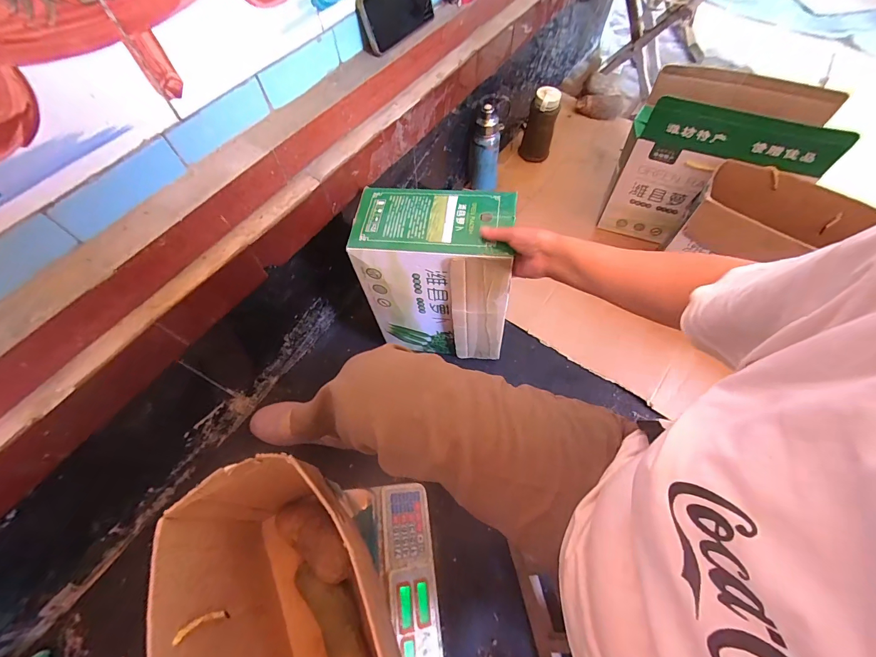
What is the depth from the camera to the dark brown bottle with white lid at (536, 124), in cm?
113.3
